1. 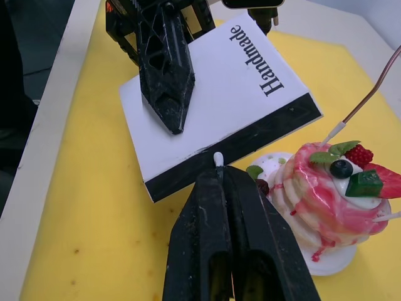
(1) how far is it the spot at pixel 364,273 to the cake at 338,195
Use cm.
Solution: 12.2
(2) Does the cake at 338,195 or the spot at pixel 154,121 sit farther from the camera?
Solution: cake at 338,195
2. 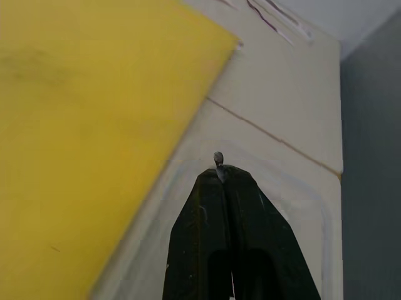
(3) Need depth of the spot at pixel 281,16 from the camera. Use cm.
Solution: 44.8
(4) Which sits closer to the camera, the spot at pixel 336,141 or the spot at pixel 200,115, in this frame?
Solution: spot at pixel 200,115
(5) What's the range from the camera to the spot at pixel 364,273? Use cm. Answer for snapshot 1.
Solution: 24.2
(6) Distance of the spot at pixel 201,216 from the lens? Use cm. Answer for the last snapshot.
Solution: 6.6
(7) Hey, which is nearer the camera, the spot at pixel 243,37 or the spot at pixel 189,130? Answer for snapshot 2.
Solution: spot at pixel 189,130
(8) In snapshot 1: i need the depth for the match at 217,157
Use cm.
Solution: 10.7
